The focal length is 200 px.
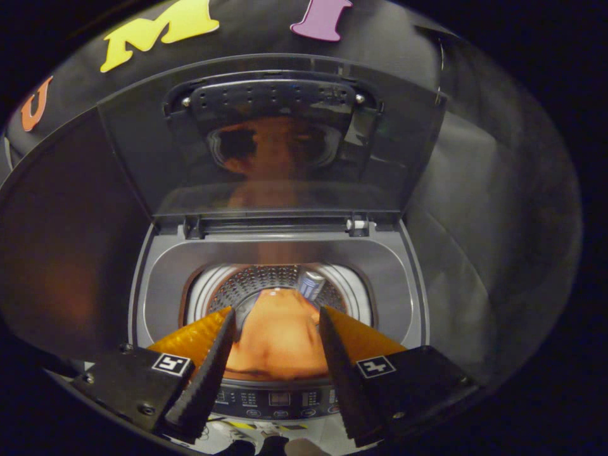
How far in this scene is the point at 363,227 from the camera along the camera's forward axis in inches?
10.84

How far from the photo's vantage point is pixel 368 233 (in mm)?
275

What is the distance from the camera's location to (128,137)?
130 millimetres

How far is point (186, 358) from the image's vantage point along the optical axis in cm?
5.9

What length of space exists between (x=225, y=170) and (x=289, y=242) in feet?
0.426

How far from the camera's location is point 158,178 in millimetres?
183

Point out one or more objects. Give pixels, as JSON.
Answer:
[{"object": "orange garment", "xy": [278, 339]}]

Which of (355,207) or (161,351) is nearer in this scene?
(161,351)

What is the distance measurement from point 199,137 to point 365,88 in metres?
0.162

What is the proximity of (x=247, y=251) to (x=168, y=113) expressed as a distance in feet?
0.720

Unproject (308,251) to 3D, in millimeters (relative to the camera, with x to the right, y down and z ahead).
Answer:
(7, 38, 281)

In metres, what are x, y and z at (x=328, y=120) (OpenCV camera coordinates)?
(0.025, -0.112, 0.162)

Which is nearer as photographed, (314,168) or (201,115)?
(201,115)

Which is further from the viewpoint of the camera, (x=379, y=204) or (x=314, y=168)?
(x=379, y=204)

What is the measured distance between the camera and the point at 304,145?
0.598ft

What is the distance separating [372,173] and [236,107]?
162mm

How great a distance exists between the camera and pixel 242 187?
218mm

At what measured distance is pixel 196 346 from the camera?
0.078 meters
